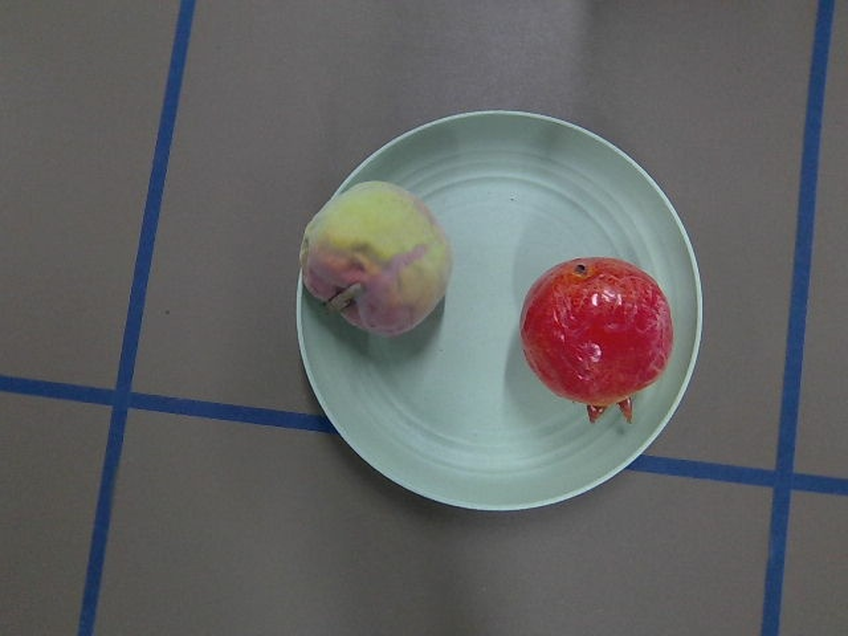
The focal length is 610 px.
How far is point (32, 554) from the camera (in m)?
0.37
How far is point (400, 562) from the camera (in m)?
0.36
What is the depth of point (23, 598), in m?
0.37
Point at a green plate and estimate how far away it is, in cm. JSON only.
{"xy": [440, 404], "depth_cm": 36.4}
